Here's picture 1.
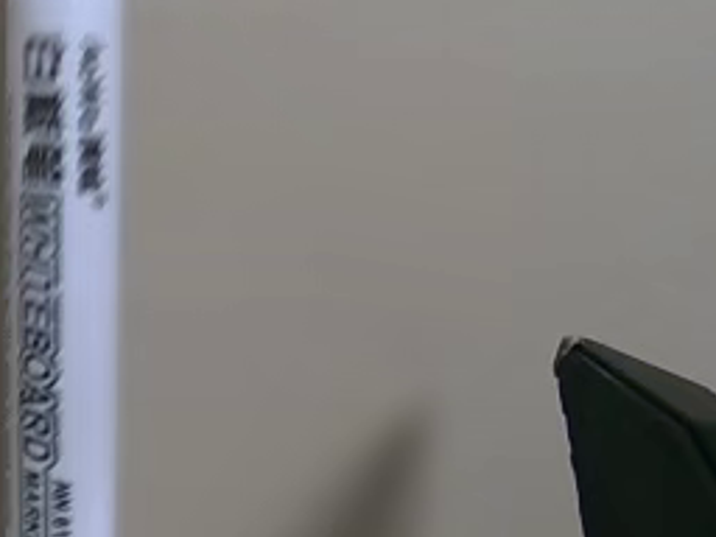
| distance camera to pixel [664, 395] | 11.2 centimeters |
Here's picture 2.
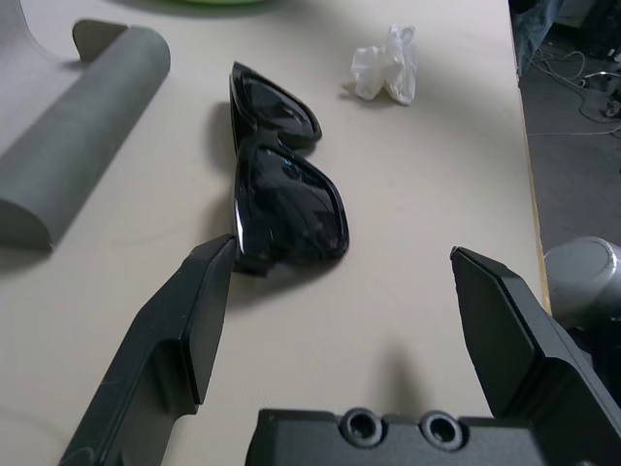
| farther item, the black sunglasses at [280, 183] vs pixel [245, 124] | pixel [245, 124] |
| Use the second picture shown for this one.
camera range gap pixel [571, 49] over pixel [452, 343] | 232.7 centimeters |
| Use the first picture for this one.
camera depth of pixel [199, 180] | 14.9 centimeters |
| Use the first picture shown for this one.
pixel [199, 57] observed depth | 14.6 centimeters |
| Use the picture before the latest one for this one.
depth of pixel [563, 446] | 17.0 centimeters |
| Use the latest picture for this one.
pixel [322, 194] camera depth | 17.5 centimeters |
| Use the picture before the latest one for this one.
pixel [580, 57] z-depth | 16.1 centimeters |
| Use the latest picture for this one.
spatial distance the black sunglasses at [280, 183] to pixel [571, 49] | 310.5 centimeters |
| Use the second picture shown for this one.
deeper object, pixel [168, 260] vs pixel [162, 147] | pixel [162, 147] |
